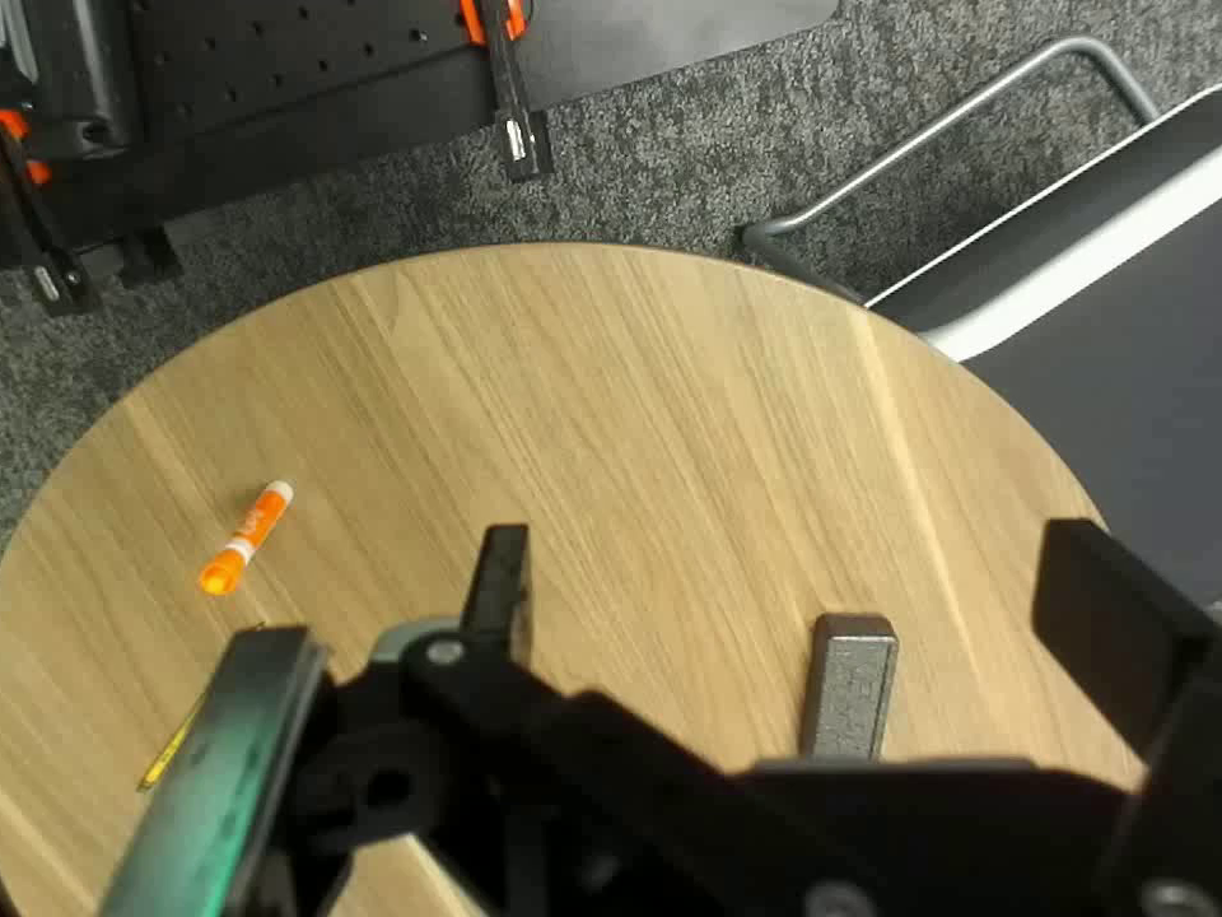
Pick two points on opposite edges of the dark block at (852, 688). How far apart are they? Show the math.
Real span ≈ 5.9 cm
Endpoints: (806, 683), (891, 693)
Apparent span = sqrt((891 - 806)^2 + (693 - 683)^2) = 86 px
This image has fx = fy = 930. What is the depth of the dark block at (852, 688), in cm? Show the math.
Distance = focal length * real span / apparent span = 930 * 5.9 / 86 = 63.8 cm
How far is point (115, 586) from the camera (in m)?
0.640
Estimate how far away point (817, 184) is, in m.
1.285
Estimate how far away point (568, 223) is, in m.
1.288
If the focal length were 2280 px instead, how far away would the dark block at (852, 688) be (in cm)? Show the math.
Distance = focal length * real span / apparent span = 2280 * 5.9 / 86 = 156.4 cm
